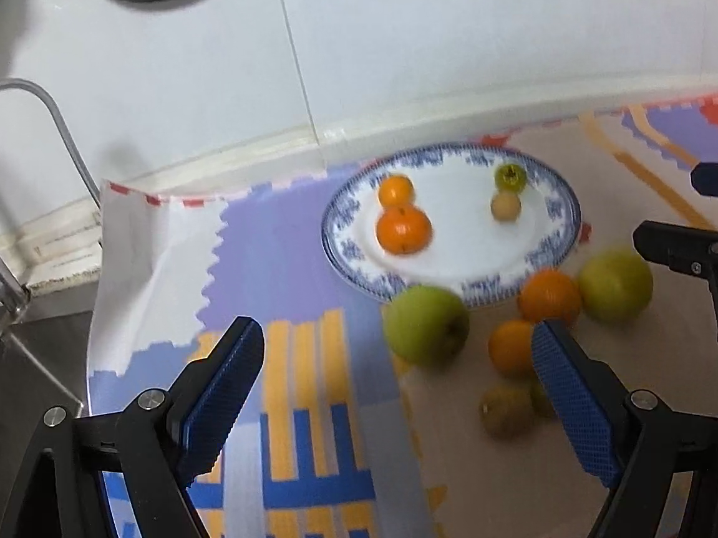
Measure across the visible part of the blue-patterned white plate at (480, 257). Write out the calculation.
Physical size ≈ 21.6 cm
Edges: (323, 215), (579, 231)
Size in pixels = sqrt((579 - 323)^2 + (231 - 215)^2) = 256 px
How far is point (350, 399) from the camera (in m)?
0.208
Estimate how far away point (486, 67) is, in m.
0.391
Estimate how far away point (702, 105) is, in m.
0.436
